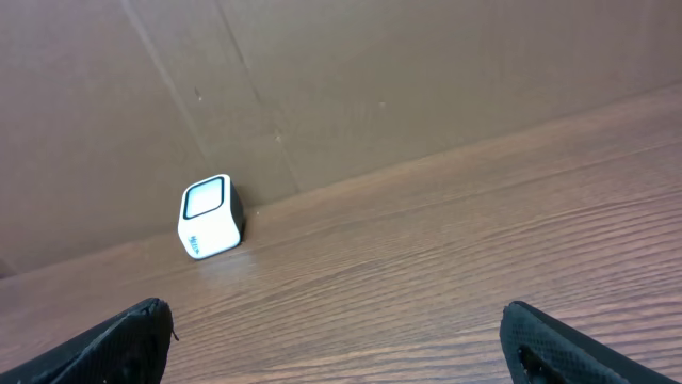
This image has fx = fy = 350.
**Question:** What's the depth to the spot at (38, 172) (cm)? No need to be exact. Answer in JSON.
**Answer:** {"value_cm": 69}

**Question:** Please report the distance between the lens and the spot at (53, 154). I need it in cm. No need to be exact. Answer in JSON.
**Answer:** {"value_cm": 67}

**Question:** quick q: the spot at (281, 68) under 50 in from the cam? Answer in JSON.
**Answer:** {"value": true}

